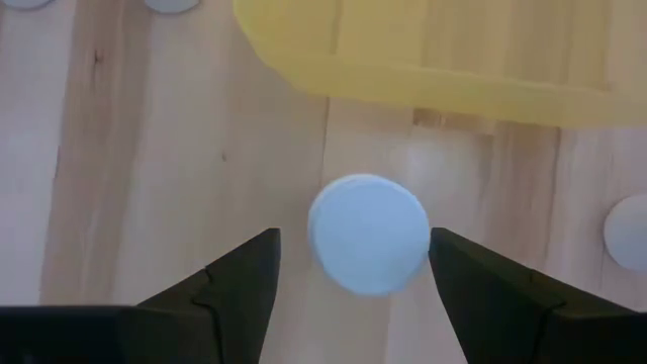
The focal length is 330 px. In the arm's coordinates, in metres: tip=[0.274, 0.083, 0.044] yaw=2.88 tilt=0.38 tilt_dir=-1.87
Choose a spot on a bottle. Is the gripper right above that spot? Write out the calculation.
Bottle: at (368, 235)
Where the gripper would land: (357, 240)
Gap right in the picture ≈ 0.002 m
Gap up in the picture ≈ 0.004 m
Picture right, in the arm's axes = (cos(yaw), sin(yaw)) = (cos(2.88), sin(2.88)) = (-0.966, 0.259)
Picture up, in the arm's axes = (-sin(yaw), cos(yaw)) = (-0.259, -0.966)
Move = gap right * picture right + gap up * picture up = 0.002 * (-0.966, 0.259) + 0.004 * (-0.259, -0.966) = (-0.003, -0.003) m
Goal = tip + move = (0.274, 0.083) + (-0.003, -0.003) = (0.271, 0.080) m
Distance to move = sqrt((-0.003)^2 + (-0.003)^2) = 0.004 m
Lined up (within 0.02 m)? 0.004 < 0.02, so yes
